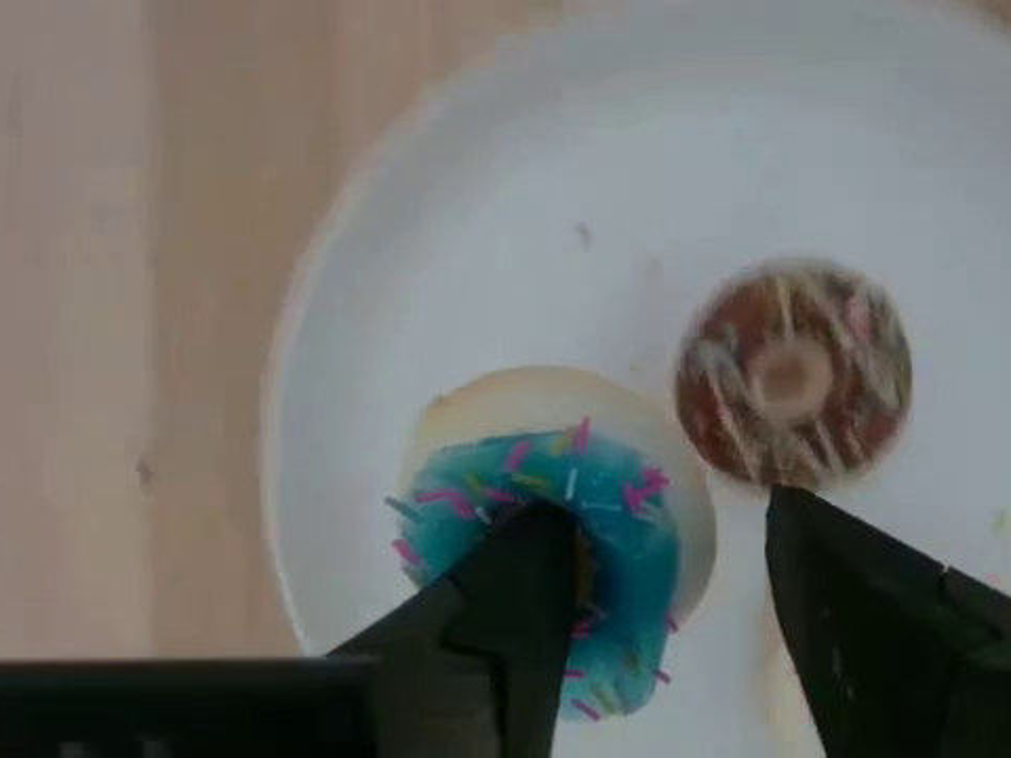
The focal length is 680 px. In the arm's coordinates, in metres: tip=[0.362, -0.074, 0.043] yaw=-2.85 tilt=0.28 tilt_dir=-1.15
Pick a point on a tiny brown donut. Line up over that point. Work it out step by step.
Tiny brown donut: pixel (795, 371)
Where the gripper would land: (664, 505)
Offset right in the image ≈ 0.027 m
Offset up in the image ≈ 0.020 m
Image right, in the arm's axes = (cos(yaw), sin(yaw)) = (cos(-2.85), sin(-2.85)) = (-0.958, -0.287)
Image up, in the arm's axes = (-sin(yaw), cos(yaw)) = (0.287, -0.958)
Move = offset right · image right + offset up · image up = 0.027 · (-0.958, -0.287) + 0.020 · (0.287, -0.958) = (-0.020, -0.027) m
New position = tip + move = (0.362, -0.074) + (-0.020, -0.027) = (0.342, -0.101) m
Distance to move = √((-0.020)² + (-0.027)²) = 0.034 m
Lined up to begin with (within 0.02 m)? 0.034 ≥ 0.02, so no
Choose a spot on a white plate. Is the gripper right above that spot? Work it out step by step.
White plate: pixel (683, 140)
Where the gripper would land: (664, 505)
Offset right in the image ≈ 0.006 m
Offset up in the image ≈ 0.068 m
Image right, in the arm's axes = (cos(yaw), sin(yaw)) = (cos(-2.85), sin(-2.85)) = (-0.958, -0.287)
Image up, in the arm's axes = (-sin(yaw), cos(yaw)) = (0.287, -0.958)
Move = offset right · image right + offset up · image up = 0.006 · (-0.958, -0.287) + 0.068 · (0.287, -0.958) = (0.014, -0.067) m
New position = tip + move = (0.362, -0.074) + (0.014, -0.067) = (0.376, -0.141) m
Distance to move = √(0.014² + (-0.067)²) = 0.068 m
Lined up (within 0.02 m)? 0.068 ≥ 0.02, so no
